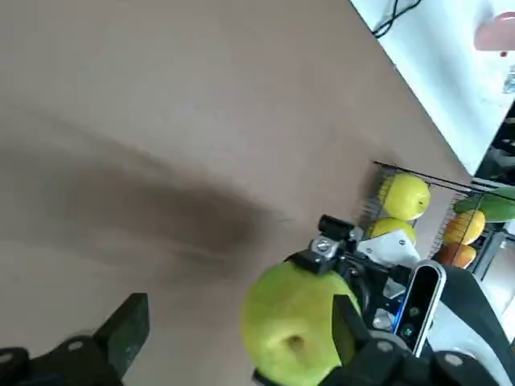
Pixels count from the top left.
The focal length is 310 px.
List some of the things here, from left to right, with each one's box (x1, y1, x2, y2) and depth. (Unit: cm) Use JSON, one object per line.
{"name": "black wire basket", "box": [359, 162, 515, 269], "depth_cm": 72.8}
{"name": "orange fruit", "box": [435, 243, 476, 269], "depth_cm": 68.0}
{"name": "orange fruit", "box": [443, 210, 485, 244], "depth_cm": 66.9}
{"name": "green cucumber", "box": [454, 187, 515, 223], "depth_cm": 63.8}

